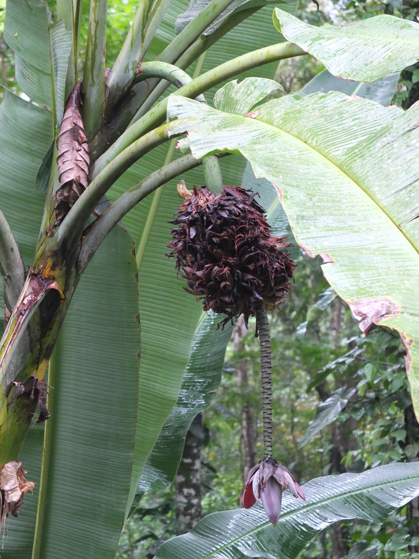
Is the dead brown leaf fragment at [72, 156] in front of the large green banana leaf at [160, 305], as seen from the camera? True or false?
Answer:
true
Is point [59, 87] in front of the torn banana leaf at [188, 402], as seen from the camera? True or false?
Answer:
true
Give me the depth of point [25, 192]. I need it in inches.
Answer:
I'd say 70.9 in.
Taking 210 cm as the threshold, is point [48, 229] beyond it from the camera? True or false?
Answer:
false
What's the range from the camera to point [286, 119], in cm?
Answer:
Its depth is about 121.3 cm.
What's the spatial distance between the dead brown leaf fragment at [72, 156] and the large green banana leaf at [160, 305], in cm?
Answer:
Looks like 57.0 cm.
